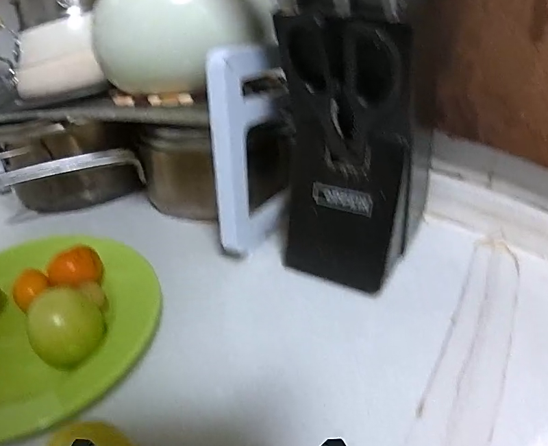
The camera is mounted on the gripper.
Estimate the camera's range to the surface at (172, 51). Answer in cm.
29.0 cm.
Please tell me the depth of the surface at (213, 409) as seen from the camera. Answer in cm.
21.4 cm.
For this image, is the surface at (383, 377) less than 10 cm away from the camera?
Nope.
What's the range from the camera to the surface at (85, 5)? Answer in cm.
37.9 cm.
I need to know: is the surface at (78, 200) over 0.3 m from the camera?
Yep.
